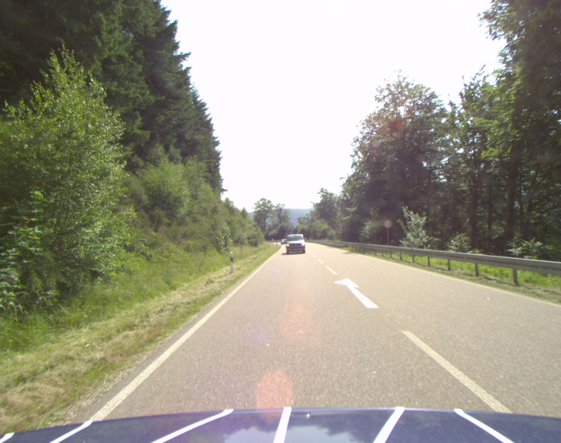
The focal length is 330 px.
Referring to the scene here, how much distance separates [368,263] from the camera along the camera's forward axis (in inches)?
722

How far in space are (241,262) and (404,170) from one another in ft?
102

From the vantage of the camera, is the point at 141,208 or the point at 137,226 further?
the point at 141,208

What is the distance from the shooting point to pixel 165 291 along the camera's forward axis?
10838 millimetres

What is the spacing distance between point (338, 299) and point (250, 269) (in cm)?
1032

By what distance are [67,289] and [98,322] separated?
164 centimetres

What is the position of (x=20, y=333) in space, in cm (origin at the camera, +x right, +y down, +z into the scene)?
(-474, 204, 608)

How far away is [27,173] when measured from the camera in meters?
7.19

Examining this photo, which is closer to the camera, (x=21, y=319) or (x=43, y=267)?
(x=21, y=319)

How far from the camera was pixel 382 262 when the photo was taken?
60.9 ft

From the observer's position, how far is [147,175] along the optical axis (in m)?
24.8

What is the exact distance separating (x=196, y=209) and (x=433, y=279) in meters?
19.1

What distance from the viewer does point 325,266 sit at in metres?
17.9

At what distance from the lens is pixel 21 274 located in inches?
257

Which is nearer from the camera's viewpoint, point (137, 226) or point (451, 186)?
point (137, 226)

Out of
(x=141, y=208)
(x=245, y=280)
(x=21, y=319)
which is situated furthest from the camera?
(x=141, y=208)

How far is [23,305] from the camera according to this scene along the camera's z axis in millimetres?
6644

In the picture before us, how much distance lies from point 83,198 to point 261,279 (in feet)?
24.1

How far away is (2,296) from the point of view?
17.5 feet

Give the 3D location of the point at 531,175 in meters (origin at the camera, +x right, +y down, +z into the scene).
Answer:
(26.63, -4.82, 35.02)

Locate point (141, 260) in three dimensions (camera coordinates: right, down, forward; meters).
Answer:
(-6.25, 1.78, 15.07)

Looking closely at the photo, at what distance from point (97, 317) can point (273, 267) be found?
11.6 meters

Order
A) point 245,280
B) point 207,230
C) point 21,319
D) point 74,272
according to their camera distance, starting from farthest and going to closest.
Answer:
point 207,230, point 245,280, point 74,272, point 21,319
